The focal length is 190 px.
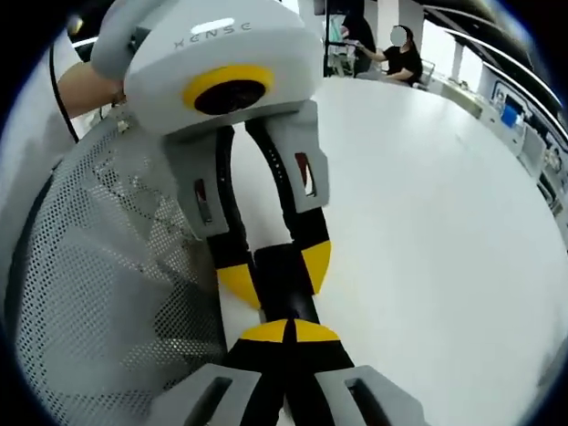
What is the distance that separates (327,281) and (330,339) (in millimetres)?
81

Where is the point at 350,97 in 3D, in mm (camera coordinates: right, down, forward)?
(175, -315, 428)

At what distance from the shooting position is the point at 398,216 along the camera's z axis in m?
0.187

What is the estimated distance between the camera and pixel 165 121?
54 millimetres

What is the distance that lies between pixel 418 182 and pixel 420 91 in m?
0.803

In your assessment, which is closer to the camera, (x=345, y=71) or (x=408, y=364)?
(x=408, y=364)

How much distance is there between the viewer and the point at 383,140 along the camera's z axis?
28.2 centimetres

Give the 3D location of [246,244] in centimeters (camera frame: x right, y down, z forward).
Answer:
(-2.6, 2.2, 13.2)

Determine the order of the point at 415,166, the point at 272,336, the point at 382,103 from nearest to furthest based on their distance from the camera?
1. the point at 272,336
2. the point at 415,166
3. the point at 382,103

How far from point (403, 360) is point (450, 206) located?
20.6cm

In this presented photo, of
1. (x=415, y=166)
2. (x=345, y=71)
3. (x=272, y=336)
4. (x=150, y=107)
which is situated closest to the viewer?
(x=150, y=107)

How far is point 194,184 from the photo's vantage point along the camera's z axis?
4.00 inches

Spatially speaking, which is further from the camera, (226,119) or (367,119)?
(367,119)

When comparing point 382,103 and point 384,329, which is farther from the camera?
point 382,103

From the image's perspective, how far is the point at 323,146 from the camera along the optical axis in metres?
0.272

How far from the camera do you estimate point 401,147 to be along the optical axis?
0.272 meters

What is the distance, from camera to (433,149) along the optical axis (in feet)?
0.901

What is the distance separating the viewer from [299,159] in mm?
108

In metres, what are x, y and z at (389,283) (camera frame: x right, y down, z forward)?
(0.094, 0.061, 0.144)

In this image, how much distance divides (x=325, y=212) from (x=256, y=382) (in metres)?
0.171

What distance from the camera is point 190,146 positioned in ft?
0.304

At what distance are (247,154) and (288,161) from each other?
7.23 inches

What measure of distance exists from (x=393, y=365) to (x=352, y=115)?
41.2 centimetres
